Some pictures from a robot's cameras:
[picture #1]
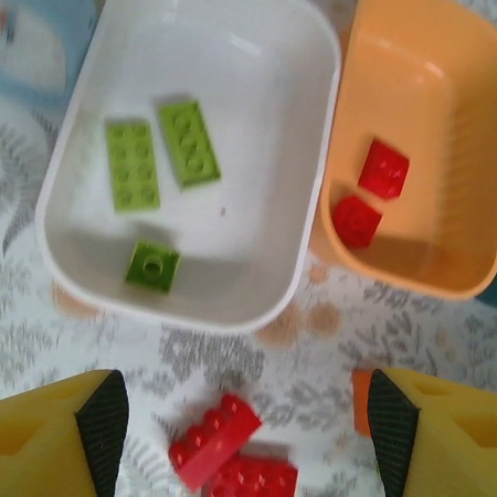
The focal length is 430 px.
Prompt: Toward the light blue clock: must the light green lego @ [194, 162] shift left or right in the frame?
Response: left

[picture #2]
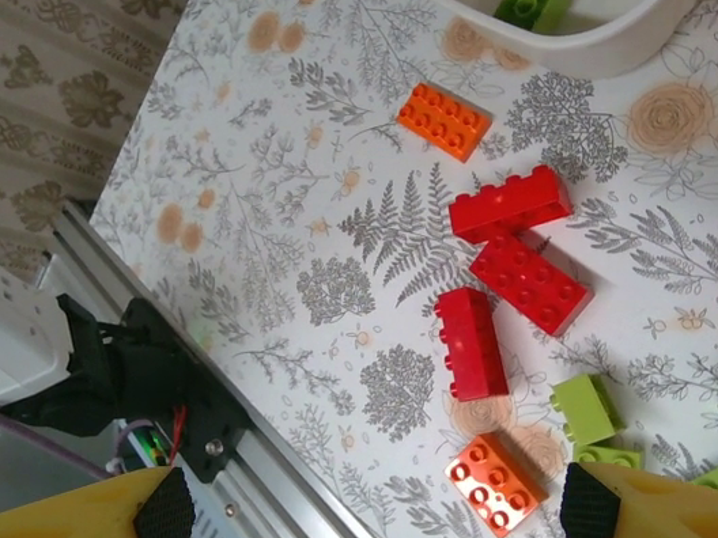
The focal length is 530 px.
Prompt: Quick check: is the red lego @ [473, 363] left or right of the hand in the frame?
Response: right

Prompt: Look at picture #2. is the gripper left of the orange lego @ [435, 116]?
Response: Yes

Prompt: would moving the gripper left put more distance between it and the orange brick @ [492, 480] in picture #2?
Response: Yes

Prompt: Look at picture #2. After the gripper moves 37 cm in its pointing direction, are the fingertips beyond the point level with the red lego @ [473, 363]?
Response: Yes

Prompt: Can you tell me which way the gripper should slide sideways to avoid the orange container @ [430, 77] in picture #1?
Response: left

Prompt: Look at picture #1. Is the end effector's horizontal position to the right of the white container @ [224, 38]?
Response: Yes

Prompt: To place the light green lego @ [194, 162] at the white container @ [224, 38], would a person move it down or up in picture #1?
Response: up

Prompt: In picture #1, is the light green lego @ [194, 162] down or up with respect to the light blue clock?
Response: down

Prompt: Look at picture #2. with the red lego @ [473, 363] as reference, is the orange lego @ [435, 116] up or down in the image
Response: up

